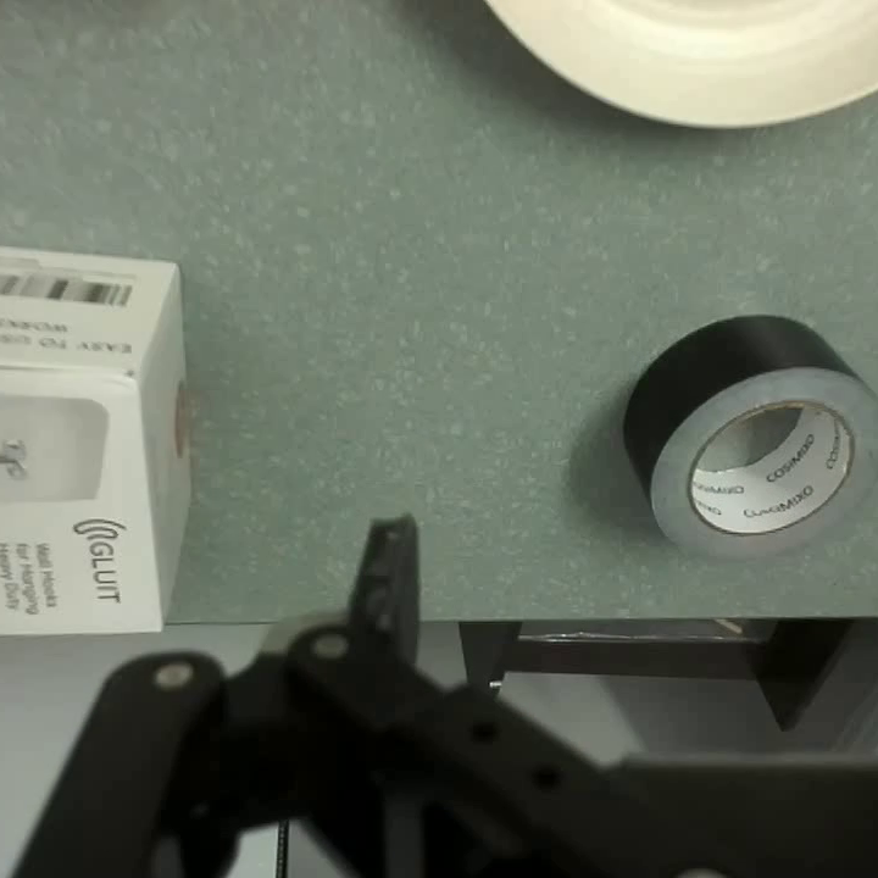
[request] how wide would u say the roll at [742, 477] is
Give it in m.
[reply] about 0.107 meters
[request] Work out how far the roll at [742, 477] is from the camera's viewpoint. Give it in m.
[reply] about 0.481 meters
